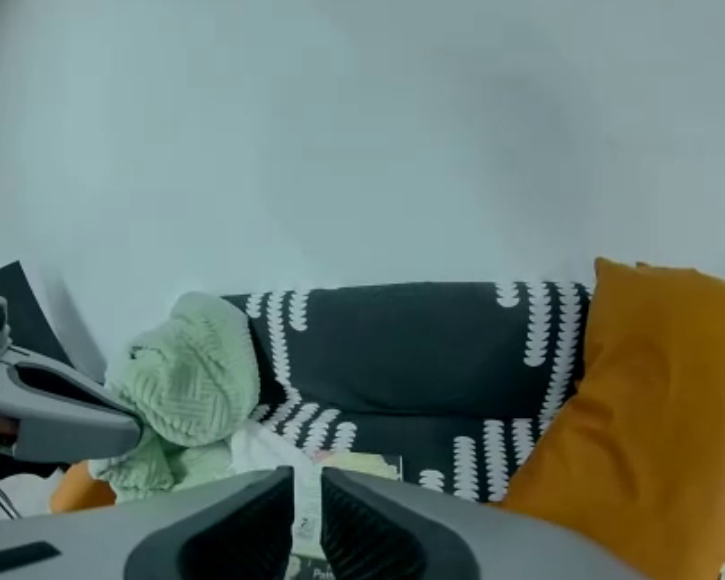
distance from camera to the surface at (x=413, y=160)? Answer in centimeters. 53.5
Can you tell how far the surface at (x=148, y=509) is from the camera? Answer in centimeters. 4.7
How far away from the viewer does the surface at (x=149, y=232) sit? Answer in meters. 0.686
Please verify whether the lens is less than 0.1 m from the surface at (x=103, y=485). nope
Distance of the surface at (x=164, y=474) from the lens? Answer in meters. 0.377
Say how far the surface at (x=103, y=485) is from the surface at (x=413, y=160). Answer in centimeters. 91.0
